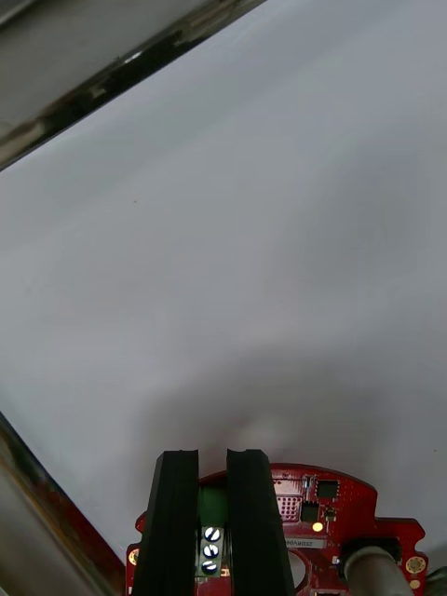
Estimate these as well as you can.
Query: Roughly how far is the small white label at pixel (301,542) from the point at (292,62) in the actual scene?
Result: 15.3 cm
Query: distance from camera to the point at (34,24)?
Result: 10.8 cm
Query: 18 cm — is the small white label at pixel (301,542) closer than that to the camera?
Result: yes
